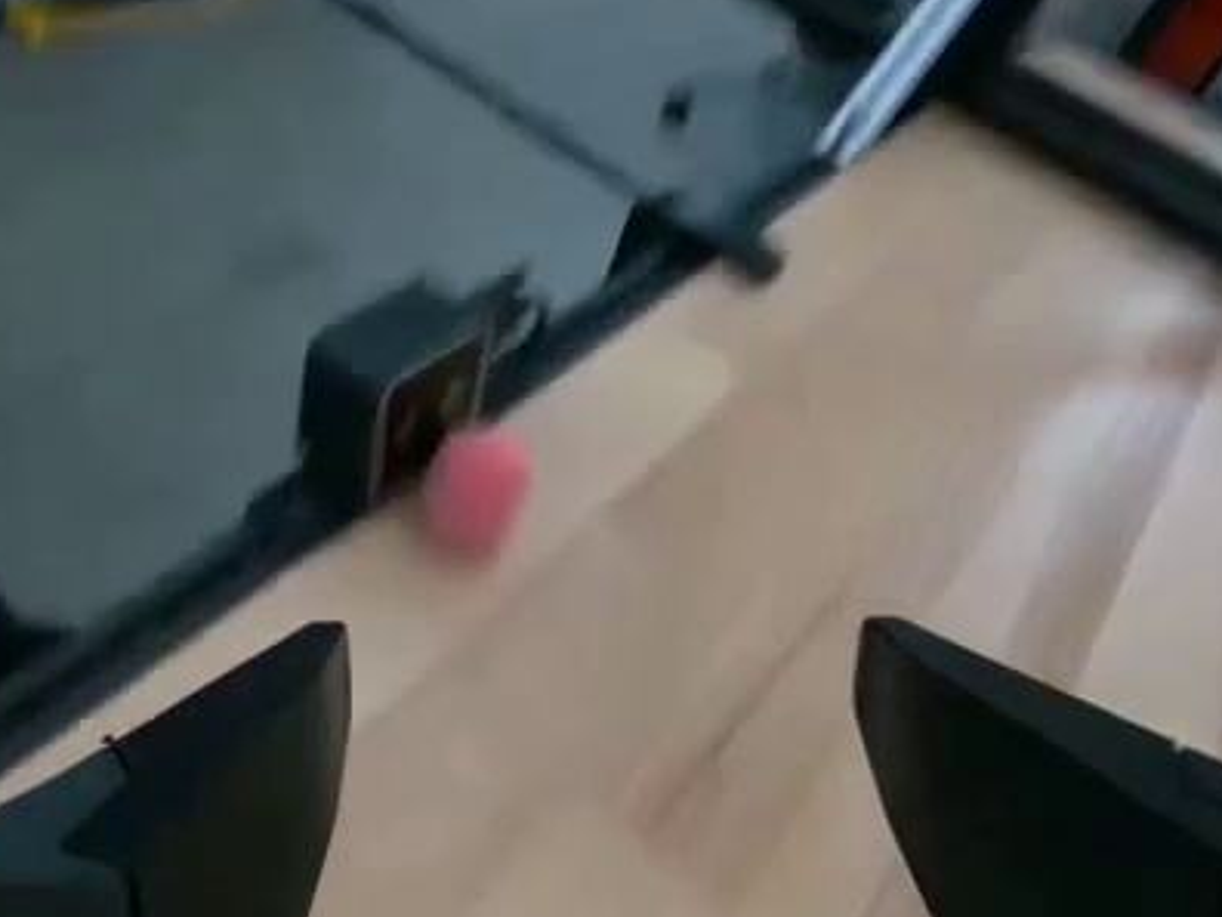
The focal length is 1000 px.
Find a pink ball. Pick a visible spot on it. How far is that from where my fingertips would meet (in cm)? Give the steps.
Where the fingertips would meet: pixel (599, 661), depth ≈ 10.9 cm
Pink ball: pixel (482, 473), depth ≈ 26.8 cm
Forward = object depth - fingertip depth = 26.8 - 10.9 = 15.9 cm
Right of the fingertips ≈ -1.6 cm
Down from the fingertips ≈ -2.3 cm
Total distance = sqrt(forward^2 + right^2 + down^2) = sqrt(15.9^2 + (-1.6)^2 + (-2.3)^2) = 16.1 cm
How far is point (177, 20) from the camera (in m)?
1.971
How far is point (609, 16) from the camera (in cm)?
242.3
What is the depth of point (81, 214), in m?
1.545
